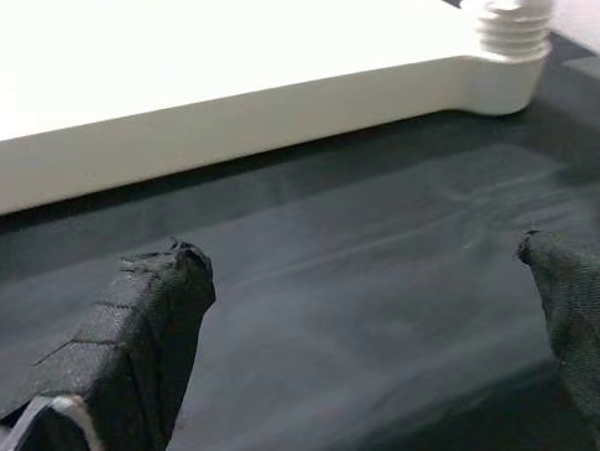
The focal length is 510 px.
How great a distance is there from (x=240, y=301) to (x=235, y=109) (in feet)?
0.351

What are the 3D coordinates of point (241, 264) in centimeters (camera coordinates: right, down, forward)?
(-2.4, 1.7, 21.3)

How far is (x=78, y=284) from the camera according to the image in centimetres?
20.6

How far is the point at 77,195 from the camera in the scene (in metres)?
0.243

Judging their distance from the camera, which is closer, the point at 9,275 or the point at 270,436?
the point at 270,436

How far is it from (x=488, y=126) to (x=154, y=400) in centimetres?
27.0

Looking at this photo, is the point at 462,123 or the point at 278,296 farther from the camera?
the point at 462,123

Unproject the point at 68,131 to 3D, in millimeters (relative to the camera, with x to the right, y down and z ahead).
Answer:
(-106, -43, 236)

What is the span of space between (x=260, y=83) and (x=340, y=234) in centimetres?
9.5

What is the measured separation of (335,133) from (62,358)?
23.7 centimetres

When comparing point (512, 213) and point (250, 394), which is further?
point (512, 213)

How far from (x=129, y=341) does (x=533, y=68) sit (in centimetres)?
29.6

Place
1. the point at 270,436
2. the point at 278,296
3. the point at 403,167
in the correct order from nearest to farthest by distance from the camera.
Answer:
the point at 270,436 < the point at 278,296 < the point at 403,167

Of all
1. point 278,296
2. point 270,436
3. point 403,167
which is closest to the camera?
point 270,436

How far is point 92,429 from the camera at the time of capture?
6.3cm

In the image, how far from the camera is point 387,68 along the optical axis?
11.00 inches

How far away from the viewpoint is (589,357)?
77 millimetres

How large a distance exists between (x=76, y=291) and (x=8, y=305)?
0.079ft

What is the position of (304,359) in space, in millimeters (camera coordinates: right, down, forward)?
(2, 48, 179)

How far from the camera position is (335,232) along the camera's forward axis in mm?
227

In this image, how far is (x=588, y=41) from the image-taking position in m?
0.390

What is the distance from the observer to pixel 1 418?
0.197 ft

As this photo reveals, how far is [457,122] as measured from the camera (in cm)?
29.8
